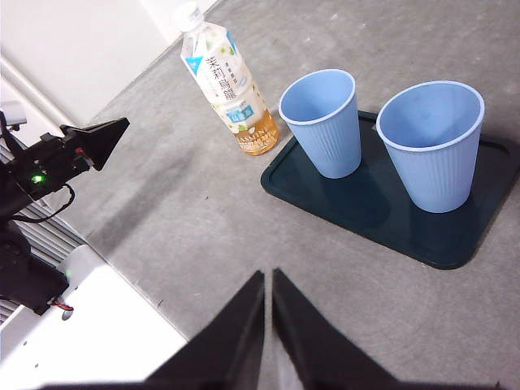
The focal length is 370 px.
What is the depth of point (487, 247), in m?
0.331
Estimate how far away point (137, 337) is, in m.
0.422
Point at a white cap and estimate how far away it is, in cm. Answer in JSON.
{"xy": [188, 16], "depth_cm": 37.9}
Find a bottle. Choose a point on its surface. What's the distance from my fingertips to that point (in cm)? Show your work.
Where the fingertips would meet: pixel (269, 281), depth ≈ 12.3 cm
Bottle: pixel (210, 54), depth ≈ 40.0 cm
Ahead = object depth − fingertip depth = 40.0 − 12.3 = 27.7 cm
Right of the fingertips ≈ -6.2 cm
Down from the fingertips ≈ -18.1 cm
Distance = √(ahead² + right² + down²) = √(27.7² + (-6.2)² + (-18.1)²) = 33.7 cm
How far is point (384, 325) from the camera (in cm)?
32.6
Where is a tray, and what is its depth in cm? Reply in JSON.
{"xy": [367, 202], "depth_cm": 40.3}
